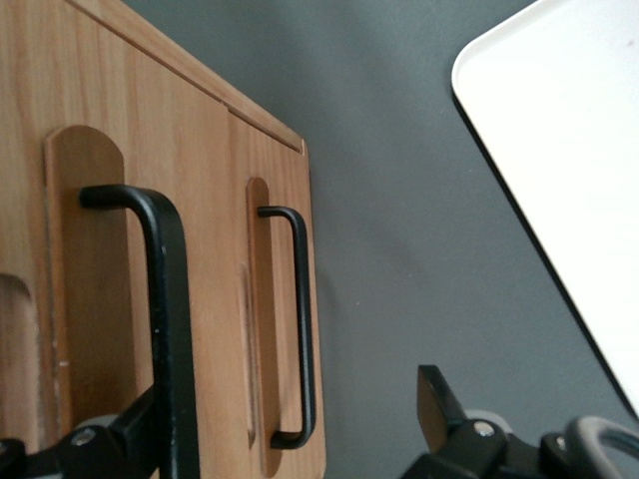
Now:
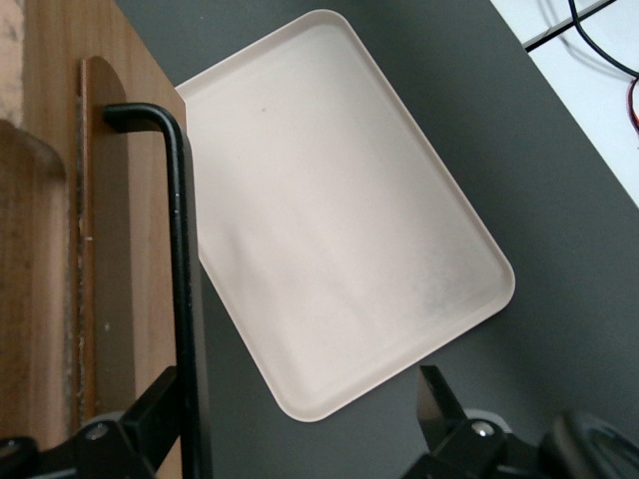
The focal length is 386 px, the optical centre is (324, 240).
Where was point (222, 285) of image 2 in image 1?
[563, 269]
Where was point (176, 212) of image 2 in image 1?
moved
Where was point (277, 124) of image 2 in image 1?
out of view
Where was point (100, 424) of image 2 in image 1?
on the gripper
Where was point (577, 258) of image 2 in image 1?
out of view
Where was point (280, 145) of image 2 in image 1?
out of view
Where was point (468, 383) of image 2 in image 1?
out of view
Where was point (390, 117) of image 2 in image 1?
out of view
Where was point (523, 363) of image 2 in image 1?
out of view
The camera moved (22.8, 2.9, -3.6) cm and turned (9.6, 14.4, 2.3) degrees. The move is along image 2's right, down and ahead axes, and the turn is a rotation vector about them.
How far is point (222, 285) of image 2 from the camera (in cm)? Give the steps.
Same point in image 1: (563, 269)
Lens distortion: small
Corrected for the turn = (563, 269) rotated by (-9.6, -14.4, -2.3) degrees = (450, 322)
Disparity in x = 450 - 222 = 228 px
Pixels from centre = 450 - 324 = 126 px
Depth = (focal length * move right - pixels from centre * move ahead) / disparity = (386 * 22.8 - 126 * (-3.6)) / 228 = (8800.8 - (-453.6)) / 228 = 9254.4 / 228 = 40.6 cm
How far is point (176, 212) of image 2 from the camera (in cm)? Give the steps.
Same point in image 1: it moved, so can't triangulate
Depth: about 14.4 cm
